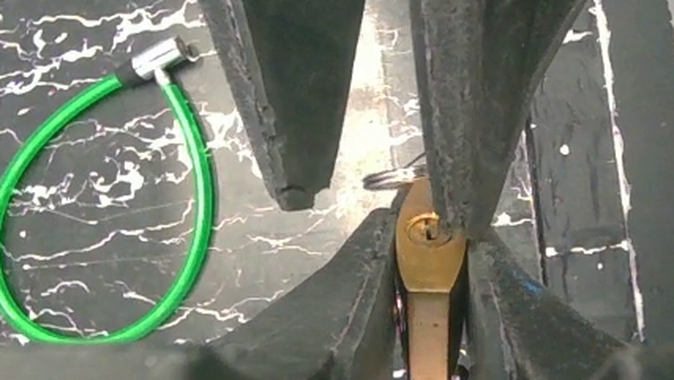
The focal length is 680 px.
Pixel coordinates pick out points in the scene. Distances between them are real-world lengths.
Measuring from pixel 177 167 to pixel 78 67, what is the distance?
0.127 metres

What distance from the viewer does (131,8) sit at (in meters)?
0.595

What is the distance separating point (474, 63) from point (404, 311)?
5.1cm

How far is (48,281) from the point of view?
59.1 centimetres

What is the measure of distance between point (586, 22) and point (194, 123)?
0.321 m

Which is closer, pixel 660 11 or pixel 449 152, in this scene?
pixel 449 152

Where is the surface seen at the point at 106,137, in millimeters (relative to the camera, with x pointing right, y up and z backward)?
(-185, 44, -590)

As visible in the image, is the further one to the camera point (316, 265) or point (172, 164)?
point (172, 164)

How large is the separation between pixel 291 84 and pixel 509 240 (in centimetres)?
41.1

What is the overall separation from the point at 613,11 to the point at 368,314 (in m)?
0.483

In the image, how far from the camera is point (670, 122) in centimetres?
48.2

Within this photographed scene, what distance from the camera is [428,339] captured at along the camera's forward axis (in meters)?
0.128

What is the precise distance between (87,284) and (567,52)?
0.422 meters

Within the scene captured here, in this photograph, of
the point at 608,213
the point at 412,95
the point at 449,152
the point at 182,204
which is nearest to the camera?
the point at 449,152

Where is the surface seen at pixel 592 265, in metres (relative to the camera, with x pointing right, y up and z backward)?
(0.190, -0.057, -0.489)

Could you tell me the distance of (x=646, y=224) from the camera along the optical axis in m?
0.480

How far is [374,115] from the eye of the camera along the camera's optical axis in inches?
21.15

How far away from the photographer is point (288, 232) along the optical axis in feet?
1.793

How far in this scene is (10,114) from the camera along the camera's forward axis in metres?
0.613

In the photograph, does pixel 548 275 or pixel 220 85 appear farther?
pixel 220 85

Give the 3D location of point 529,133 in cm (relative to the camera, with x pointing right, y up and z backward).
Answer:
(14.9, 4.4, -50.9)

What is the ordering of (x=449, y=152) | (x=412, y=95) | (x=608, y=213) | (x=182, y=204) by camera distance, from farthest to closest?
(x=182, y=204), (x=412, y=95), (x=608, y=213), (x=449, y=152)

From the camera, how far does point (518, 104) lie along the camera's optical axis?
11.3 centimetres
